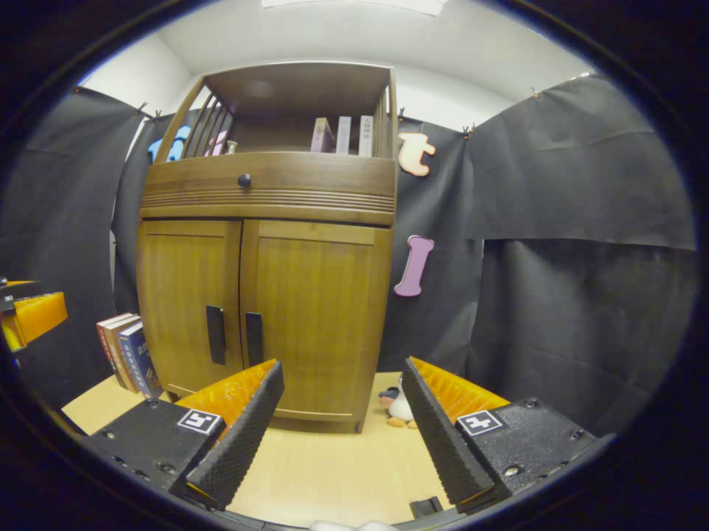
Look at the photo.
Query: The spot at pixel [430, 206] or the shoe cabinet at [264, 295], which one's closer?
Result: The shoe cabinet at [264, 295].
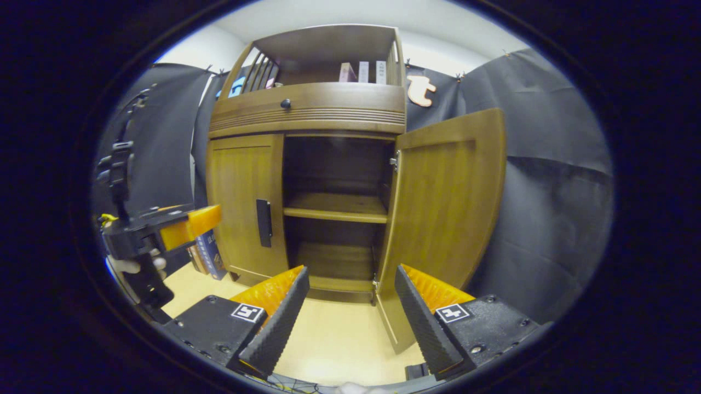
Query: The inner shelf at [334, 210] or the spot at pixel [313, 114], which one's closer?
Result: The spot at pixel [313, 114].
